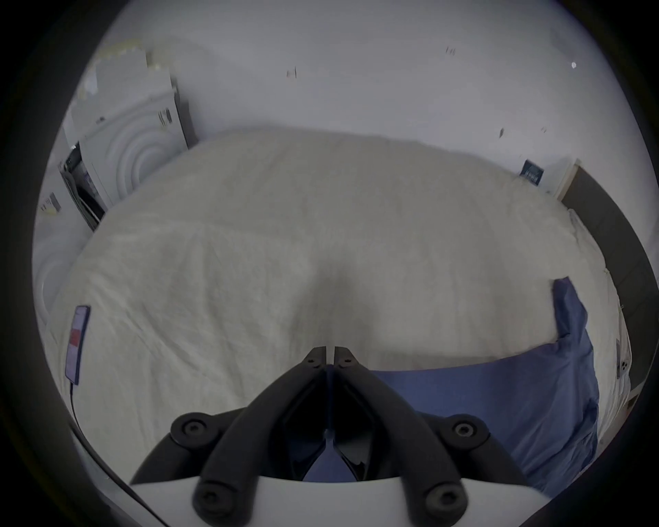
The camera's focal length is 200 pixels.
Farther one, point x=211, y=394 or point x=487, y=312?
That's point x=487, y=312.
Farther one, point x=457, y=209 or point x=487, y=314?
That's point x=457, y=209.
Farther one, point x=190, y=212 or point x=203, y=327?
That's point x=190, y=212.
